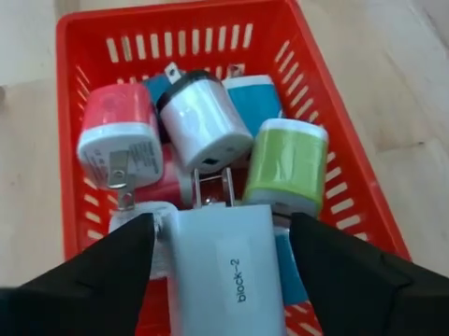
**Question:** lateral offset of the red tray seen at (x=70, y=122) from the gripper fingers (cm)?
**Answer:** Estimate: 5.6 centimetres left.

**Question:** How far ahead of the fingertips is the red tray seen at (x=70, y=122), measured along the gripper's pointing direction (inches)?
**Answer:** Something like 0.5 inches.

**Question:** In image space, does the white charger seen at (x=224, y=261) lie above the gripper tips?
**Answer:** No.

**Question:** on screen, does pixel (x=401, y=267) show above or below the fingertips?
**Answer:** In the picture, pixel (x=401, y=267) is below the fingertips.

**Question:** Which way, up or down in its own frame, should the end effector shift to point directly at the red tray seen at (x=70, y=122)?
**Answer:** For pointing at the red tray seen at (x=70, y=122), the required vertical shift in the gripper's frame is up.

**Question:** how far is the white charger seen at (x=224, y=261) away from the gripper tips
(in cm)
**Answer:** The white charger seen at (x=224, y=261) is 2.1 centimetres away.

